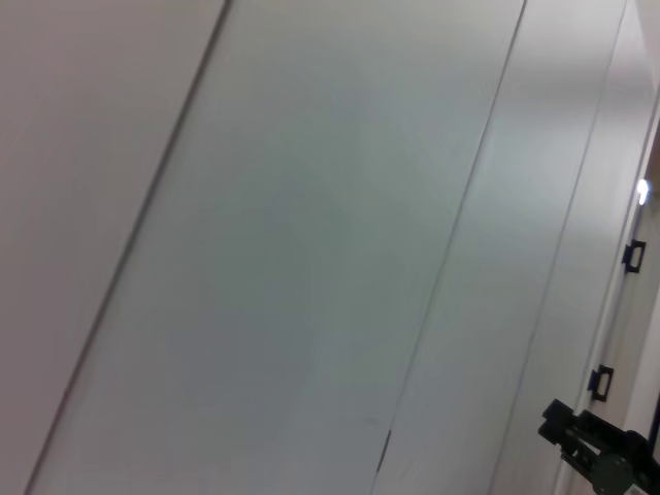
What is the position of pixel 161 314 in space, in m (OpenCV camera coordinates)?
(-0.103, 0.041, 0.400)

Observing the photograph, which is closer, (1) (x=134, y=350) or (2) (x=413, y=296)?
(1) (x=134, y=350)

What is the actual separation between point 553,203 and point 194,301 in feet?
1.86

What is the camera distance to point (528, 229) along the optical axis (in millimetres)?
774

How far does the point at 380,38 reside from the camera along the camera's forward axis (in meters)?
0.49

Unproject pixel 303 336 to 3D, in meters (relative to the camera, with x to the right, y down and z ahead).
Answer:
(-0.016, 0.070, 0.507)

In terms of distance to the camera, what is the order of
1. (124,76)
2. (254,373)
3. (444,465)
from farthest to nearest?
(444,465), (254,373), (124,76)

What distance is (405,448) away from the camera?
65.8 cm

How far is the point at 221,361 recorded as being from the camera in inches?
17.55

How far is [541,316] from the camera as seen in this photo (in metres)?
0.86

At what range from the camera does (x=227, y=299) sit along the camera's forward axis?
43.9cm

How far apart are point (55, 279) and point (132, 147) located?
8.4 cm

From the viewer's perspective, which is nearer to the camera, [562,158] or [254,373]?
[254,373]

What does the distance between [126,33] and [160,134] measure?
0.06m

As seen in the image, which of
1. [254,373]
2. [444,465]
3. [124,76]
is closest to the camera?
[124,76]

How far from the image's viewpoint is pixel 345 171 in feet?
1.62

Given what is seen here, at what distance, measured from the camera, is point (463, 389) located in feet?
2.39

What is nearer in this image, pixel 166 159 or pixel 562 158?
pixel 166 159

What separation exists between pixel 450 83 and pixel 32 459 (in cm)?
45.0

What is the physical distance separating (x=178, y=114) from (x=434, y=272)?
1.117ft

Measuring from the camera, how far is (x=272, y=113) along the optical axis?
426 mm

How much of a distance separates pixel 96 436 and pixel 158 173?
0.16m

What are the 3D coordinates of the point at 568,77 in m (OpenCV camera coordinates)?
(0.302, -0.212, 0.779)
